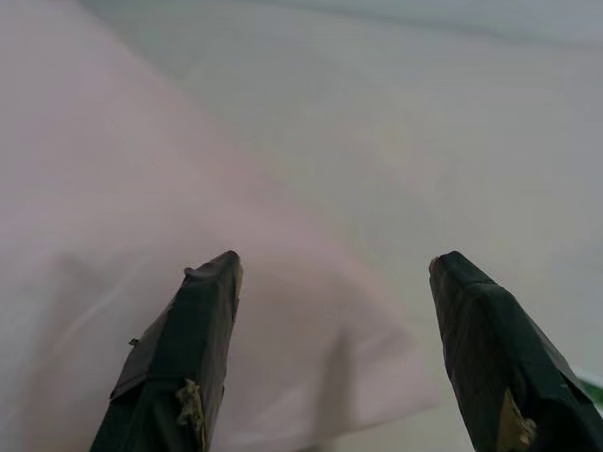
Give me the depth of the point at 496,353. Give it in centimetres. 7.1 cm
Say how far the point at 507,302 is from the point at 471,294. Give it in centimetres. 0.7 cm
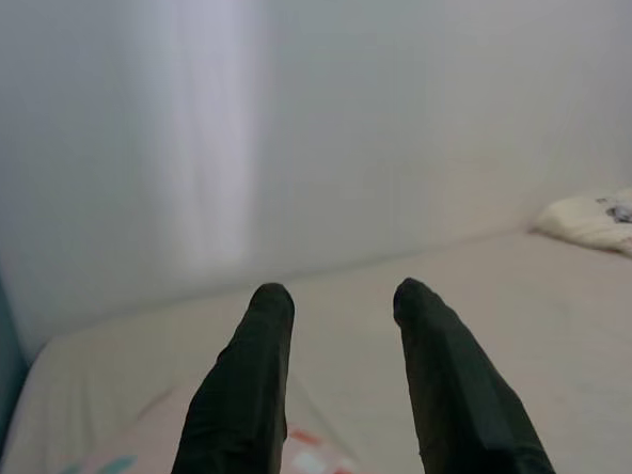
Give me the depth of the point at 56,404. Give it in centimetres. 60.3 cm
Say how far the point at 250,129 is from the point at 56,404. Give it in centimetres. 55.9 cm
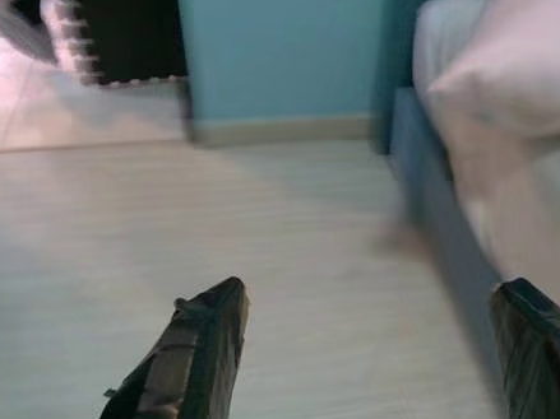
Give me the depth of the point at 417,181. Give it in centimetres. 98.8 cm
Say how far the point at 137,418 is from the point at 481,234. Give it in centimetres. 72.8 cm
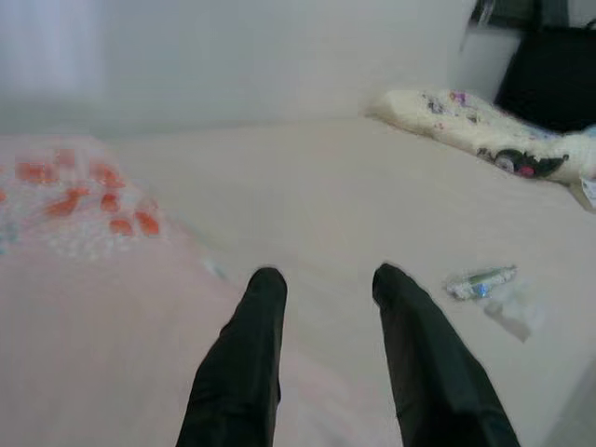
Give me the depth of the point at 152,364. Give it in centimetres. 21.7 cm
Say how far the point at 236,234 is from the point at 490,170. Give it in centimetres. 75.8 cm
